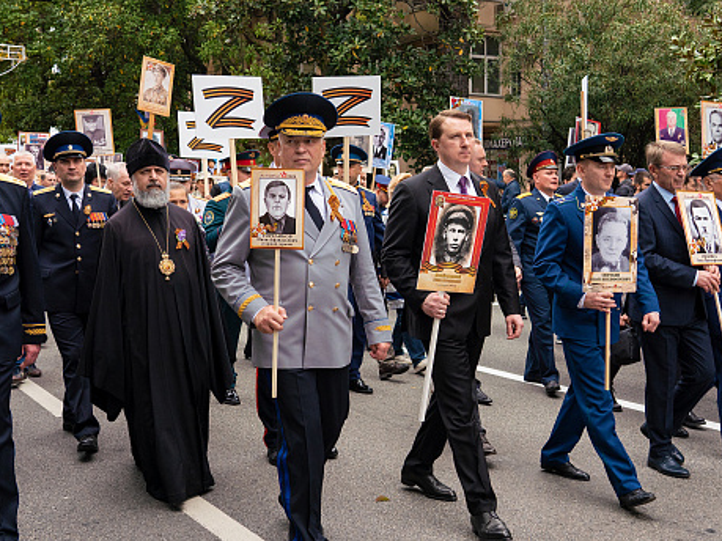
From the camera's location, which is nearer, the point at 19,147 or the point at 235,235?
the point at 235,235

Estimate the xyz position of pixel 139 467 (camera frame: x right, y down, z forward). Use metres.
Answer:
(-1.40, 1.25, 6.16)

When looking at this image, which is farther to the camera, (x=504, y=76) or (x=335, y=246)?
(x=504, y=76)

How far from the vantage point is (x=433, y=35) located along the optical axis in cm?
2208

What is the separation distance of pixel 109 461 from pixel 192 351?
1.29 meters

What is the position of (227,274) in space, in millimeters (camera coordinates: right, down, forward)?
(-616, 17, 4455)

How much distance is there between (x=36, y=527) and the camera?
5.20 metres

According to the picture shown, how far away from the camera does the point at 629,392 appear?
8452 millimetres

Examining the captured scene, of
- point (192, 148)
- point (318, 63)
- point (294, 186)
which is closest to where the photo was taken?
point (294, 186)

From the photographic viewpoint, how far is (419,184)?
509 cm

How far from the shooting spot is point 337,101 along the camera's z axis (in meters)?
8.00

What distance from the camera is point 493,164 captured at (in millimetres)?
30302

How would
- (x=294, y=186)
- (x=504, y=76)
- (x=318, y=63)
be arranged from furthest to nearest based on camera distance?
(x=504, y=76) → (x=318, y=63) → (x=294, y=186)

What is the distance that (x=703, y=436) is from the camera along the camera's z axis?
6916 millimetres

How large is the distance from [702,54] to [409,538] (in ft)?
32.6

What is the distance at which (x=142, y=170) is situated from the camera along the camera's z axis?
5.67 meters

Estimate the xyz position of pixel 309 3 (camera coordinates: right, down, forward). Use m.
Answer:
(-1.12, -5.82, 20.60)

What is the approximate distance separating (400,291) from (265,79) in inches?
889

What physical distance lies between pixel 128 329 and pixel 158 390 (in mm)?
405

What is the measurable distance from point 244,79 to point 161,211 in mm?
2444

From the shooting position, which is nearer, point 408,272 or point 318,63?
point 408,272

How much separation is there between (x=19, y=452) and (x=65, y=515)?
1492 mm

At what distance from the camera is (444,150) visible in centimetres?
511
